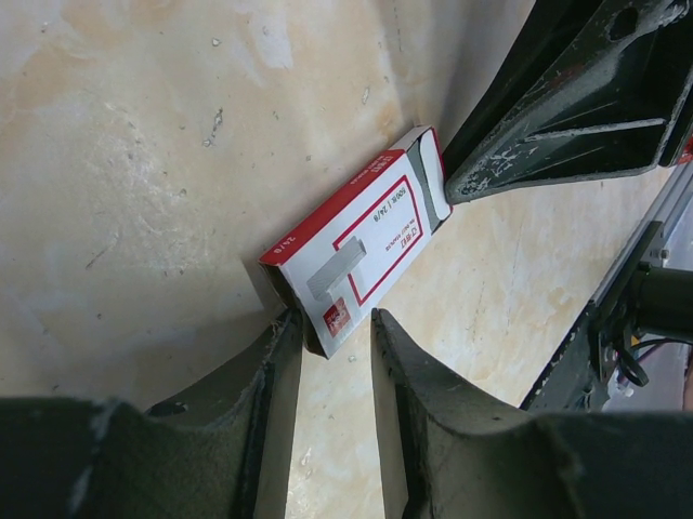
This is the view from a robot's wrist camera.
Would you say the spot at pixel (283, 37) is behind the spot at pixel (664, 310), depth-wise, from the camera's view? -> no
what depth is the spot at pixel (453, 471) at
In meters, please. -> 0.052 metres
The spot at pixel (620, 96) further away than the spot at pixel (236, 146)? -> yes
